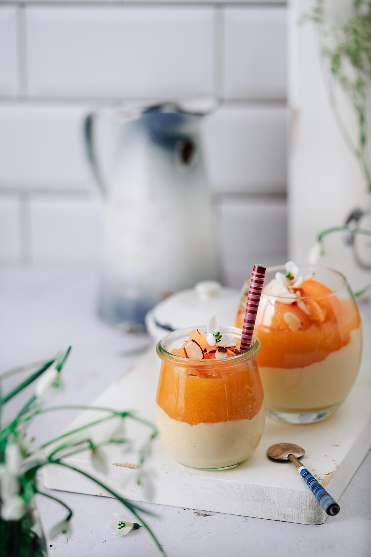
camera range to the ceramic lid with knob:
69.4 centimetres.
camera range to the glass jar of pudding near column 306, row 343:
56.0 centimetres.
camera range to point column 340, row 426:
58.4 centimetres.
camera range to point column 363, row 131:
82.3 centimetres.
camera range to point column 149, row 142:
78.3 centimetres.
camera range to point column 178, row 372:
52.4 centimetres.
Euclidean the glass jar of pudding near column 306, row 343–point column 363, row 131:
33.4 centimetres.
